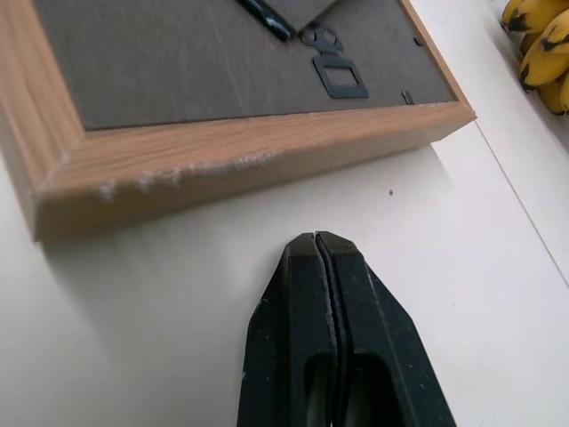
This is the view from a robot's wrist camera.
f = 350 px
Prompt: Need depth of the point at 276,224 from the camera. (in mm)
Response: 107 mm

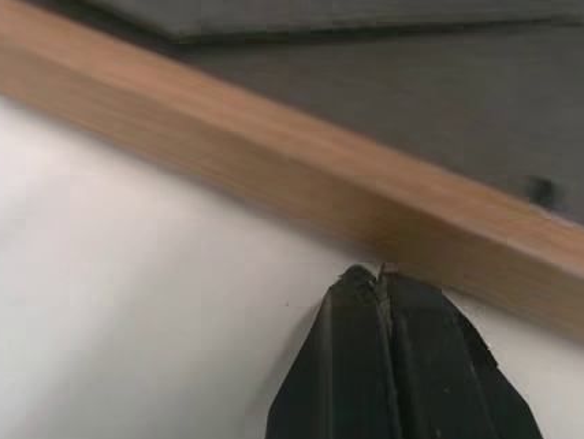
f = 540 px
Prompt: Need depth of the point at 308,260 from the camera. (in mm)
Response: 106 mm

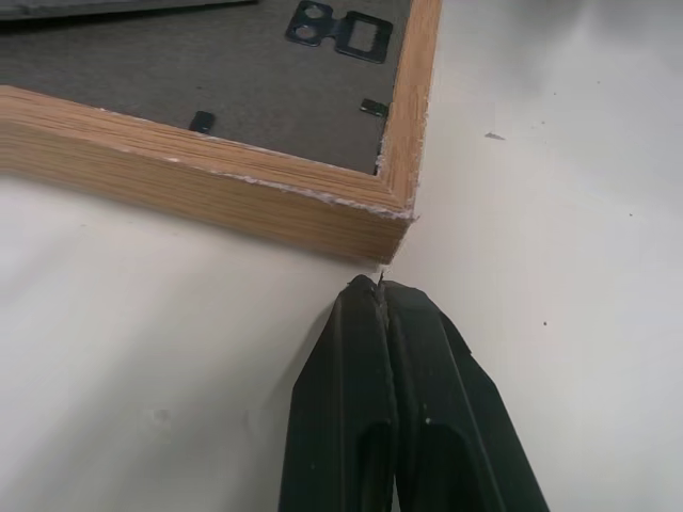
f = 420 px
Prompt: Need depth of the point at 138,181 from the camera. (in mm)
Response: 90 mm

